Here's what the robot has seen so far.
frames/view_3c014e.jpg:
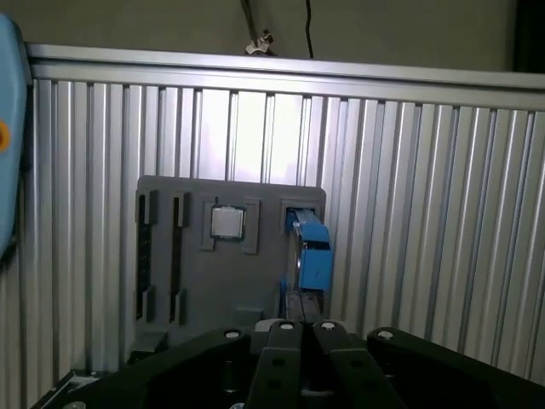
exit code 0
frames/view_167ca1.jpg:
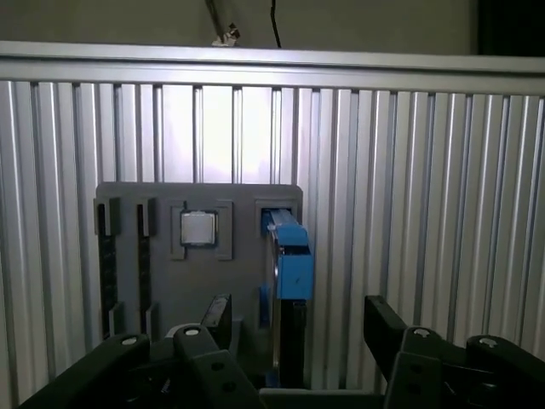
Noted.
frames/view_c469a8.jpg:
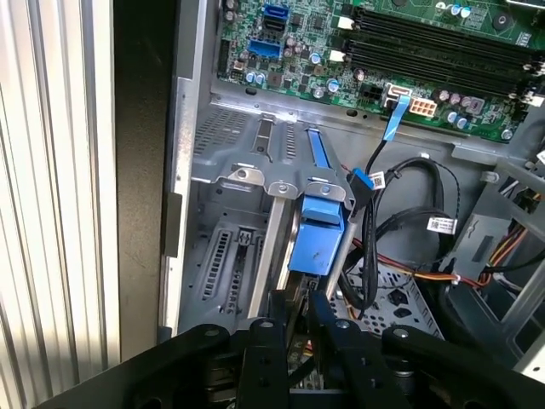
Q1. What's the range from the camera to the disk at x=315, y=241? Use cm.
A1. 15.7 centimeters.

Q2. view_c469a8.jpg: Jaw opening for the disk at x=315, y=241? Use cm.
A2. 2.1 centimeters.

